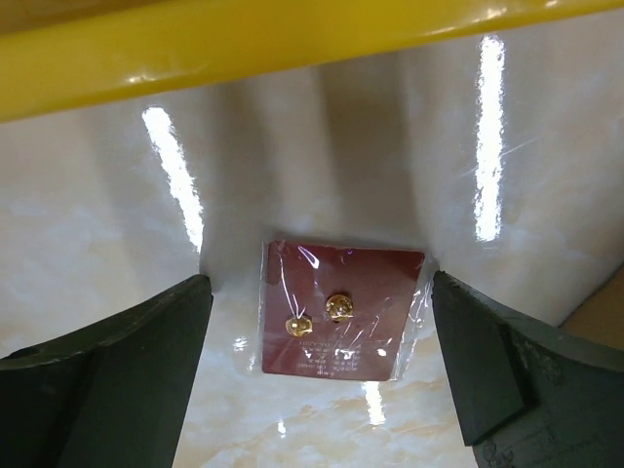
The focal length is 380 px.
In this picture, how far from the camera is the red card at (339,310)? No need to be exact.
It's about 6 inches away.
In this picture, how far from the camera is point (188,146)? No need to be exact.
It's about 5 inches away.
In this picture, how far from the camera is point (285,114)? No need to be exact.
It's about 5 inches away.
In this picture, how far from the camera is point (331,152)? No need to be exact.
It's about 5 inches away.
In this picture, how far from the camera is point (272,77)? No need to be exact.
It's about 5 inches away.
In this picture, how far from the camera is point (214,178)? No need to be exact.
It's about 5 inches away.
